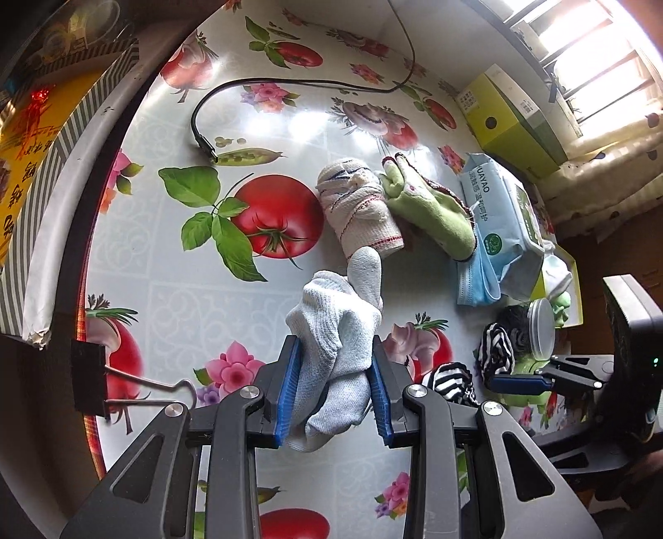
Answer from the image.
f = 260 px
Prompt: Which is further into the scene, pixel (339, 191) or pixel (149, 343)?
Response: pixel (339, 191)

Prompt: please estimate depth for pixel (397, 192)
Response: 16.6 cm

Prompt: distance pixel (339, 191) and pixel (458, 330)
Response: 17.0 cm

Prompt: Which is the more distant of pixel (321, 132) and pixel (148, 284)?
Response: pixel (321, 132)

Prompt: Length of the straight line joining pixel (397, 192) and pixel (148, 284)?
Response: 17.7 cm

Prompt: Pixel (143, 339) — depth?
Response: 12.4 cm

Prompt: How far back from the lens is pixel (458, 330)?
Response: 22.2 cm

